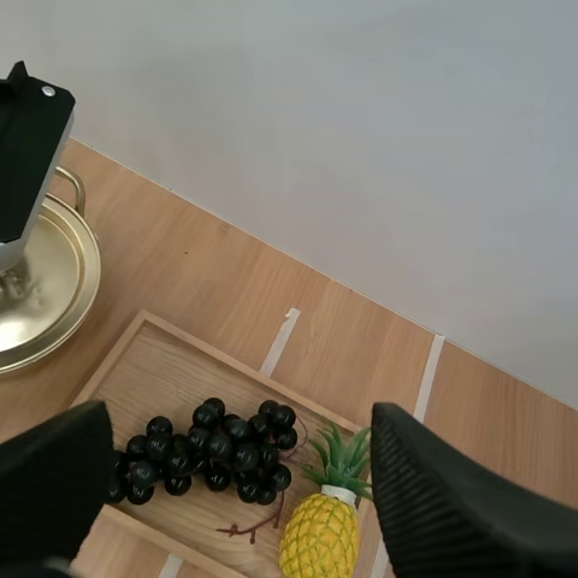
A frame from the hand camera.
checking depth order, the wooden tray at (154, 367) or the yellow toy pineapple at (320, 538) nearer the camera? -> yellow toy pineapple
